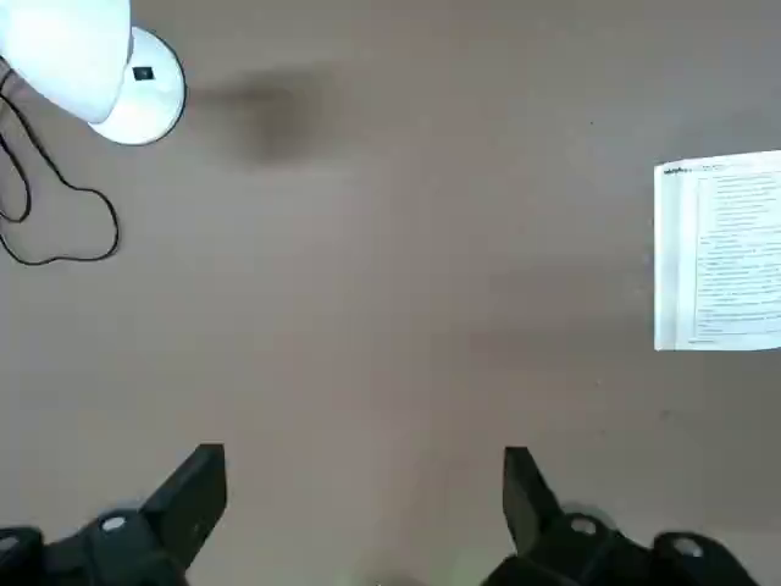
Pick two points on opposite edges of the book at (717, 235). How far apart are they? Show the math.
Actual size: about 24.6 cm
Opposite edges: (717, 156), (717, 349)
Size in pixels = 349 - 156 = 193 px
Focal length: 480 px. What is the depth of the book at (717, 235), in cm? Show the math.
Depth = focal length * actual size / size in pixels = 480 * 24.6 / 193 = 61.2 cm
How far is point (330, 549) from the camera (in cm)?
69.3
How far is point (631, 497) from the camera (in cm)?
66.1
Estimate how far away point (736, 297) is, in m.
0.587
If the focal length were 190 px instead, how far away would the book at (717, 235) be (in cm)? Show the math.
Depth = focal length * actual size / size in pixels = 190 * 24.6 / 193 = 24.2 cm
